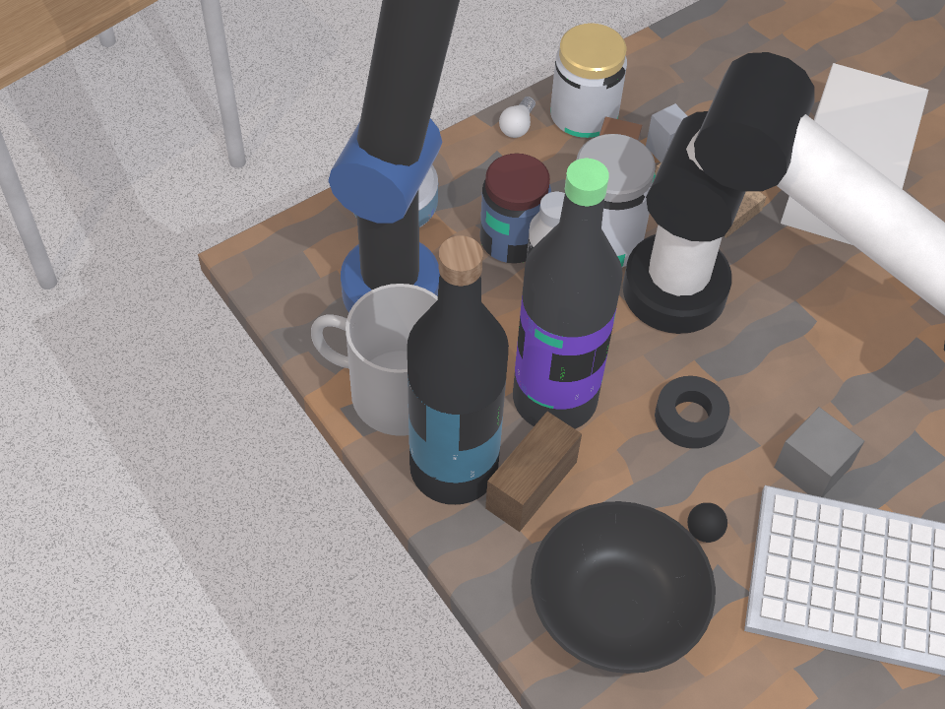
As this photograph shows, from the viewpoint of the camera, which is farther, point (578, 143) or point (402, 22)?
point (578, 143)

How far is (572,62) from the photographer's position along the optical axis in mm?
1330

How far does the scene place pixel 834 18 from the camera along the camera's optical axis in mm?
1511

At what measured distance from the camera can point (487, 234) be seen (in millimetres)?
1297

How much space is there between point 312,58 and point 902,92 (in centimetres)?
139.9

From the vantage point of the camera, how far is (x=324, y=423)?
122.2 centimetres

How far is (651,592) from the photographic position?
1.14 m

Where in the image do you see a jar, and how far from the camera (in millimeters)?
(588, 79), 1339 millimeters

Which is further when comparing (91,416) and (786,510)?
(91,416)

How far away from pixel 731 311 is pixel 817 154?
0.25 meters

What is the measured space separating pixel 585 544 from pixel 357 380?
232mm

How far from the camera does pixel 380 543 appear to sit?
6.594 ft

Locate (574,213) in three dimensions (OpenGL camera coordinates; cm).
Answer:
(7.3, 10.2, -100.7)

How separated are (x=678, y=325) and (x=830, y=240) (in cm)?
19.5

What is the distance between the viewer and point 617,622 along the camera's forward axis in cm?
112.4

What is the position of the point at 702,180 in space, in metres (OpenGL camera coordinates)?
(0.183, 0.139, -1.118)

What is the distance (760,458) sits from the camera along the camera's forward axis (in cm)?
121.4

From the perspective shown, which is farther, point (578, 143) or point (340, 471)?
point (340, 471)
